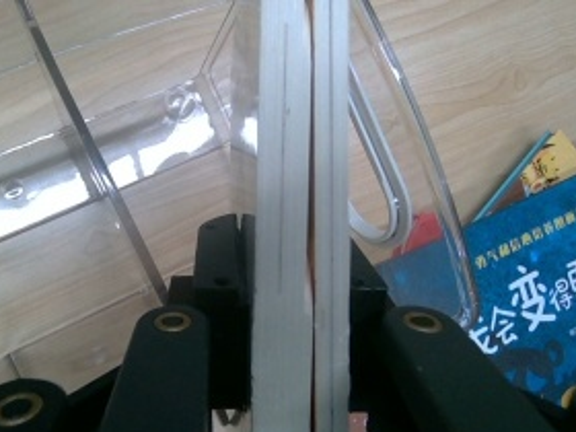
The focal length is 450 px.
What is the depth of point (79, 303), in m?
0.243
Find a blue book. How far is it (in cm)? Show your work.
Position in the image: (564, 252)
Endpoints: (561, 183), (566, 389)
Apparent span = √((566 - 561)² + (389 - 183)²) = 206 px
Physical span ≈ 13.1 cm
Distance from the camera = focal length × physical span / apparent span = 450 × 13.1 / 206 = 28.6 cm
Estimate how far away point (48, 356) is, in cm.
23.9
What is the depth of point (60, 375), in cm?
24.0
